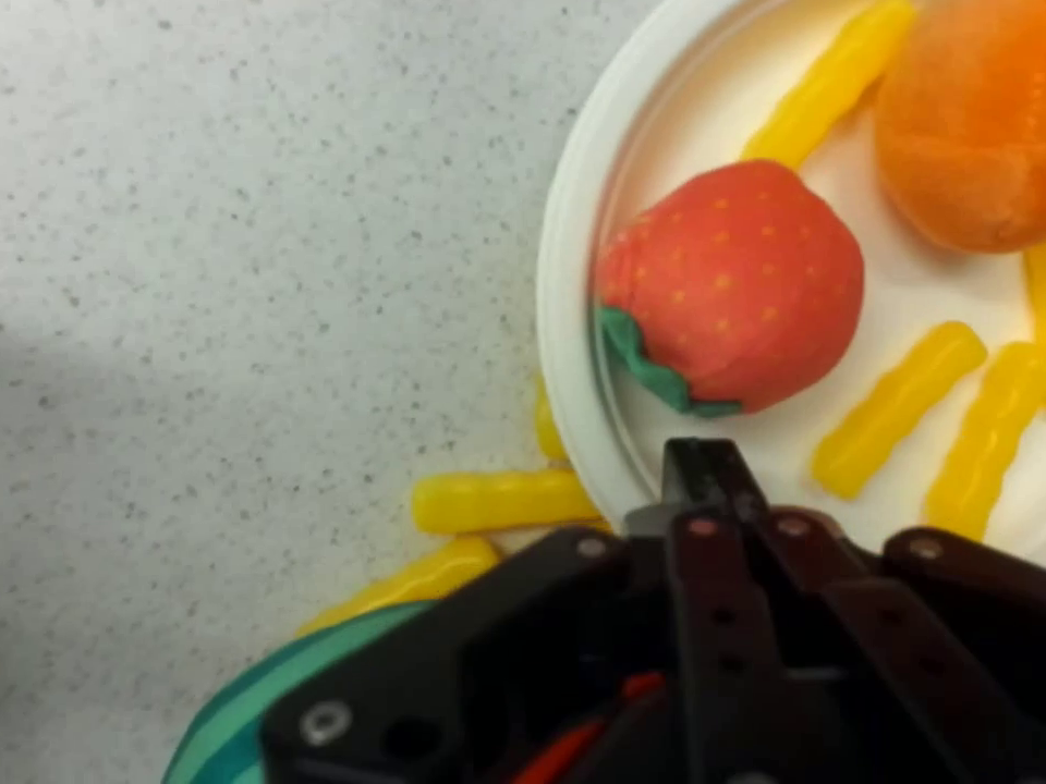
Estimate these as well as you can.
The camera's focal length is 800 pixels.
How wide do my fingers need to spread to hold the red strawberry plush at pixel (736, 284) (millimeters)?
51 mm
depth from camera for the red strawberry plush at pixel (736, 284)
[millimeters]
152 mm
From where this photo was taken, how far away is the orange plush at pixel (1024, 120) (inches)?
6.0 in
